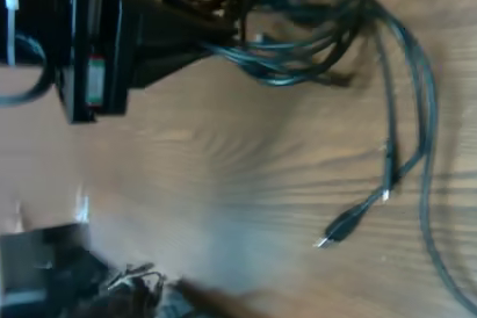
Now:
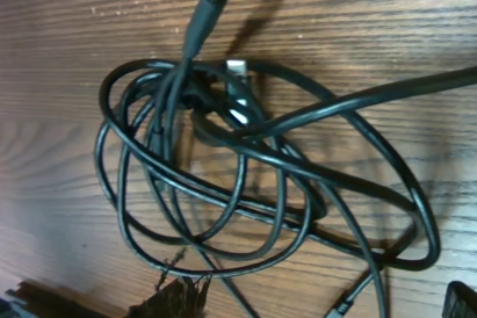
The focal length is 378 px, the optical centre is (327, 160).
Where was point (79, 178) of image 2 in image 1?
[284, 187]
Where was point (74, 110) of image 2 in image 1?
[302, 129]
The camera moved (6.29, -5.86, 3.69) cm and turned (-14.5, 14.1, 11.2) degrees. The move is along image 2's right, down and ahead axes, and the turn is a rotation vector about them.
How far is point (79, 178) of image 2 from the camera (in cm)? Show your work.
Match in image 1: (284, 187)
Lens distortion: small
With the camera's turn undone = (284, 187) rotated by (14.5, -14.1, -11.2) degrees = (181, 108)
Disparity in x = 181 - 79 = 102 px
Pixels from centre = 181 - 327 = -146 px
Depth = (focal length × move right - pixels from centre × move ahead) / disparity = (378 × 6.29 - (-146) × 3.69) / 102 = (2377.62 - (-538.74)) / 102 = 2916.36 / 102 = 28.6 cm
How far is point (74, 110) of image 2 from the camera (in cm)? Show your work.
Match in image 1: (302, 129)
Lens distortion: small
With the camera's turn undone = (302, 129) rotated by (14.5, -14.1, -11.2) degrees = (185, 40)
Disparity in x = 185 - 74 = 111 px
Pixels from centre = 185 - 327 = -142 px
Depth = (focal length × move right - pixels from centre × move ahead) / disparity = (378 × 6.29 - (-142) × 3.69) / 111 = (2377.62 - (-523.98)) / 111 = 2901.6 / 111 = 26.1 cm
